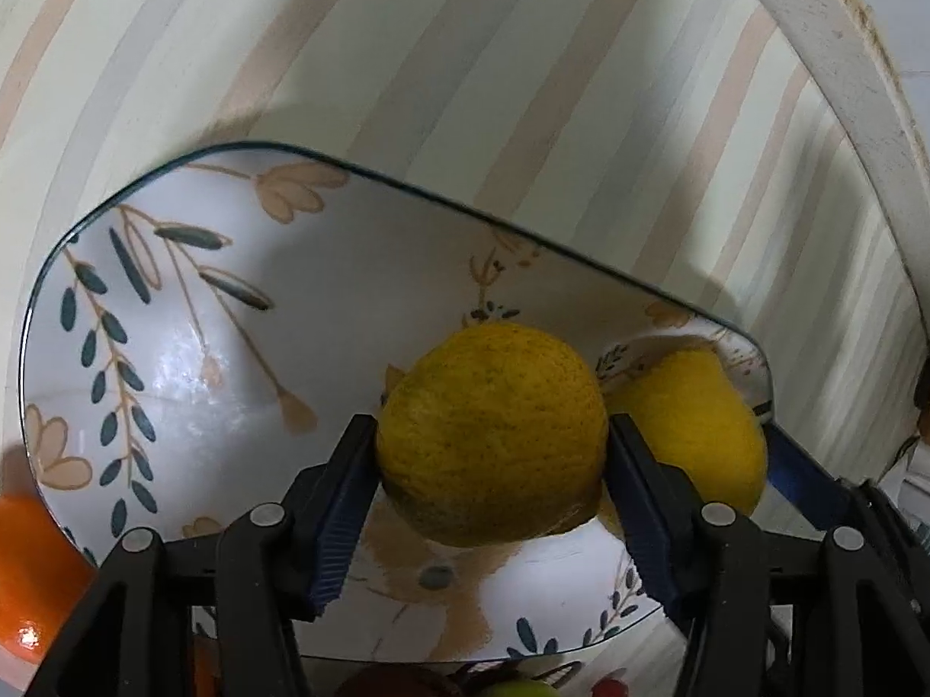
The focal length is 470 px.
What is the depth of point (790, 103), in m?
0.176
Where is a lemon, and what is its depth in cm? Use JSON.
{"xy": [489, 433], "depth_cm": 9.5}
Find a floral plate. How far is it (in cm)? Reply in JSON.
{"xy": [128, 392], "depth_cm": 10.0}
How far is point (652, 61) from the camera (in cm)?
14.5
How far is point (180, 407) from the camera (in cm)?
10.9
